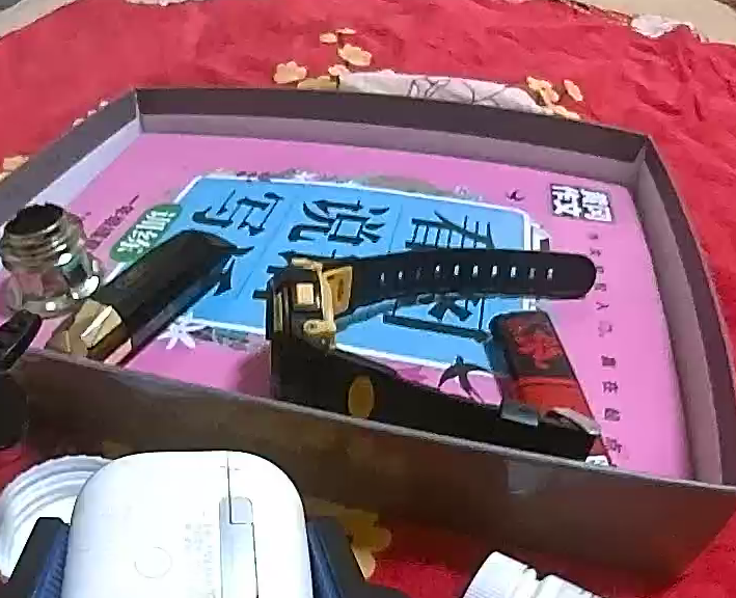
foreground pick, the spot at (207,119) vs the spot at (527,497): the spot at (527,497)
farther of the spot at (69,293) and the spot at (411,532): the spot at (69,293)
the spot at (354,441) depth (from camera): 16 centimetres
measured depth of the spot at (376,6): 59 centimetres
the spot at (705,439) distance from viewpoint: 17 centimetres
straight-line distance the spot at (376,6) to the spot at (527,497): 55 centimetres
